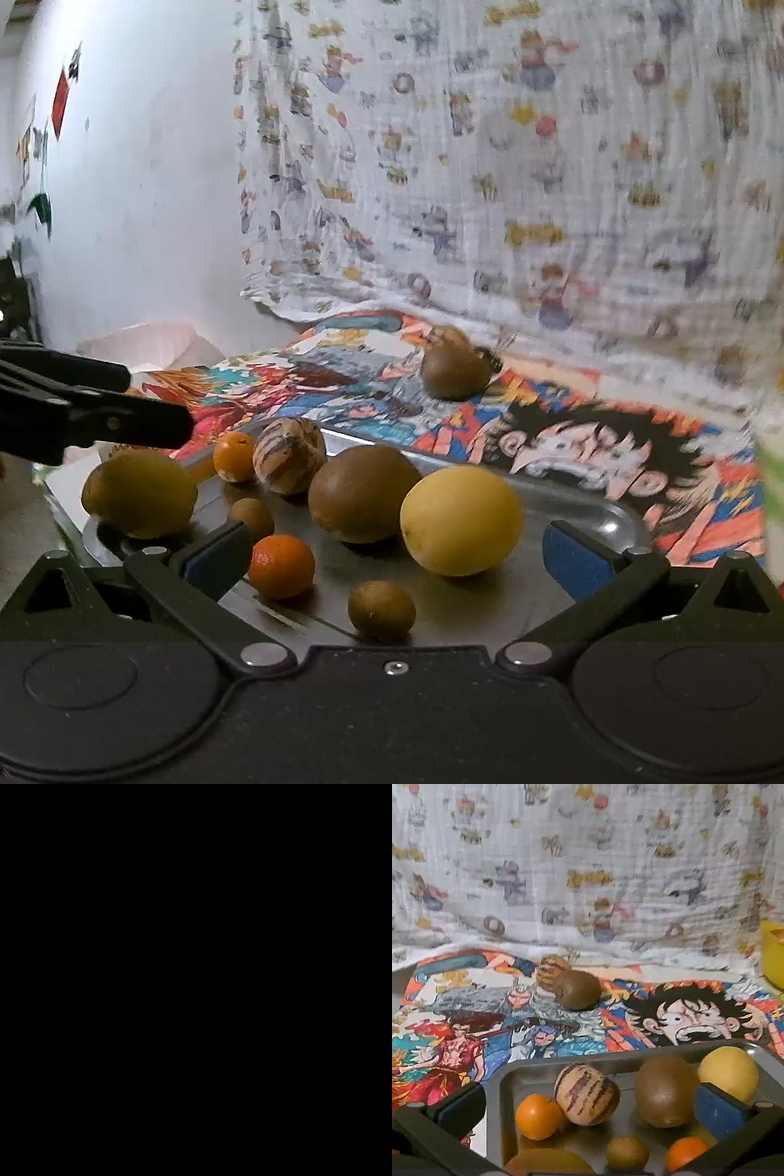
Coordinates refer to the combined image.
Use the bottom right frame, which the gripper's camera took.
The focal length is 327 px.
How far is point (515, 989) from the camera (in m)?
0.456
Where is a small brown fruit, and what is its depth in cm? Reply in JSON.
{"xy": [627, 1152], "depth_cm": 20.2}
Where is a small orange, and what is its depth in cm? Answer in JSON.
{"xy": [537, 1116], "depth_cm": 22.1}
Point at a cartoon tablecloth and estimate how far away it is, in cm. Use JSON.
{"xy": [697, 1017], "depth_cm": 41.3}
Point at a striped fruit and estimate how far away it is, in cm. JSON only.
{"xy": [587, 1096], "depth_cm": 23.1}
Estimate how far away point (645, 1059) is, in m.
0.321
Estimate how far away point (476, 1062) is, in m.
0.301
